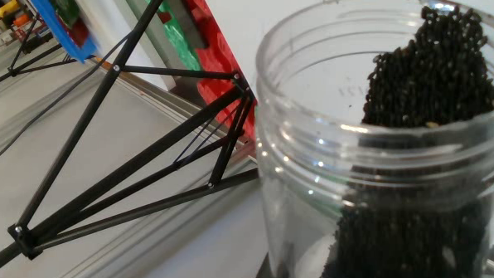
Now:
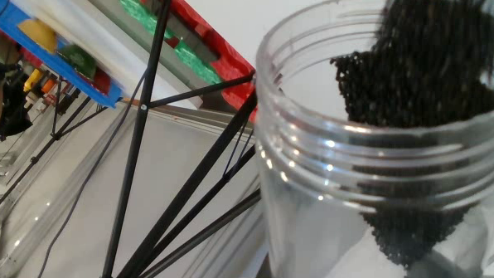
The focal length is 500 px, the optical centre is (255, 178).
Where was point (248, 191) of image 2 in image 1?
[194, 184]
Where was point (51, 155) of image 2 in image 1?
[1, 90]
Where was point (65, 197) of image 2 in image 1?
[1, 135]
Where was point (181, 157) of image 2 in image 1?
[135, 133]
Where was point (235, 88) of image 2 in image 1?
[212, 82]
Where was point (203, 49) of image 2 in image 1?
[193, 34]
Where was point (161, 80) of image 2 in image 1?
[140, 50]
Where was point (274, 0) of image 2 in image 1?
[282, 6]
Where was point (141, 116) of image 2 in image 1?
[111, 77]
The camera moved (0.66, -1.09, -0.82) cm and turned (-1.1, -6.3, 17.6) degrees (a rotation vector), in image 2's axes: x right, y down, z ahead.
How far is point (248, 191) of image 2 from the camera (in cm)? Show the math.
Match in image 1: (194, 184)
Lens distortion: small
Without the rotation = (194, 184) rotated by (1.1, 6.3, -17.6) degrees = (252, 184)
Parallax in y = 184 - 191 = -7 px, too small to triangulate
Depth by eye ≈ 107.5 cm
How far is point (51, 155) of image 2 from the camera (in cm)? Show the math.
Match in image 1: (1, 90)
Lens distortion: small
Without the rotation = (1, 90) rotated by (1.1, 6.3, -17.6) degrees = (50, 154)
Parallax in x = 50 - 51 = -1 px, too small to triangulate
Depth by eye ≈ 381.0 cm
